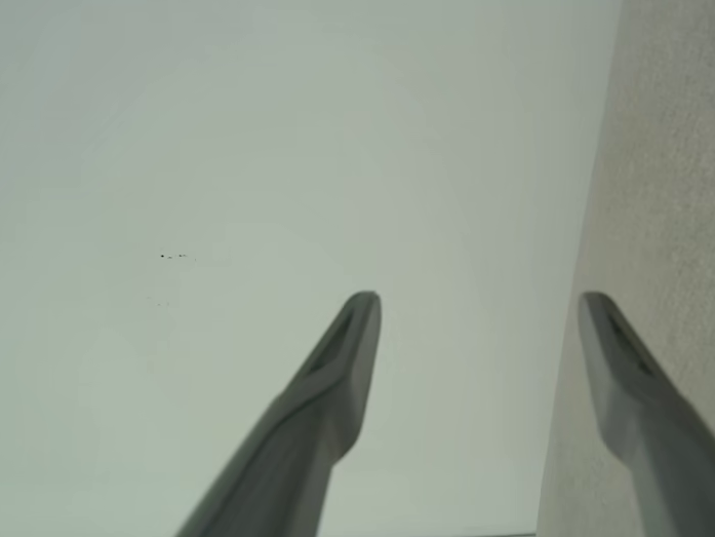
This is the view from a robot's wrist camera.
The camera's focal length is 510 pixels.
Nearer to camera: pixel (69,148), or pixel (482,64)?
a. pixel (482,64)
b. pixel (69,148)
-> a
the depth at pixel (581,448)?
a. 0.388 m
b. 0.192 m
-> a
From the camera's point of view, is pixel (350,161) more than 1.4 m away?
a. No
b. Yes
-> a
Can you tell how far pixel (542,127) is from the camera?
a. 1.184 m
b. 0.575 m
-> b
Give the 3D distance separating pixel (454,497) and pixel (69,148).
a. 1.898 m
b. 0.877 m
c. 8.896 m
d. 4.109 m
-> b
how far between pixel (581,448) and pixel (542,127)
a. 0.115 m
b. 0.376 m
c. 0.063 m
d. 0.208 m
-> b
How far is pixel (94,300) away from pixel (350,161)?
a. 0.223 m
b. 0.438 m
c. 0.615 m
d. 0.313 m
-> b
If I'm looking through this camera, how far away is pixel (454,497)?
a. 1.002 m
b. 0.465 m
c. 0.216 m
d. 2.157 m
-> a
